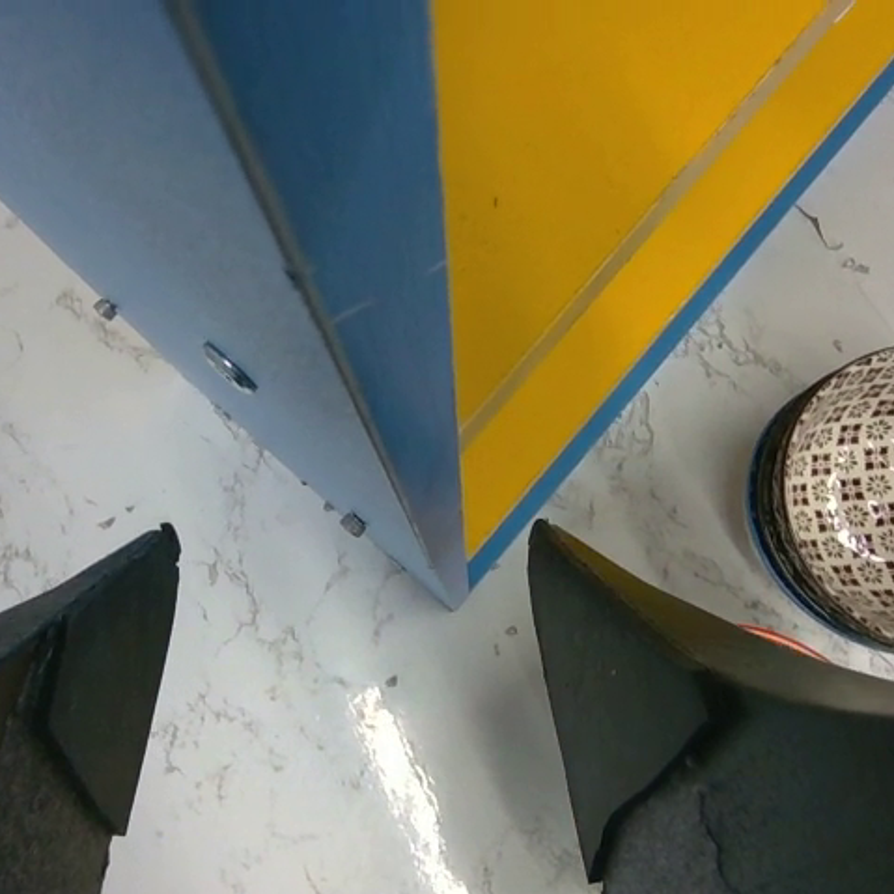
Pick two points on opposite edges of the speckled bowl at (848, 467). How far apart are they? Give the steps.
Actual span ≈ 9.9 cm
Edge pixels: (847, 366), (847, 633)
Span in pixels = 633 - 366 = 267 px
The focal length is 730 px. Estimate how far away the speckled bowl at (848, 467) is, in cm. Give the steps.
Depth = focal length · actual span / span in pixels = 730 · 9.9 / 267 = 27.1 cm
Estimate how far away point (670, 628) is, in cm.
9.1
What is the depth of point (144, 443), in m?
0.412
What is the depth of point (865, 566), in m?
0.251
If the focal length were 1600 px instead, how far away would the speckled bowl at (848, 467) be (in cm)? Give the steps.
Depth = focal length · actual span / span in pixels = 1600 · 9.9 / 267 = 59.3 cm
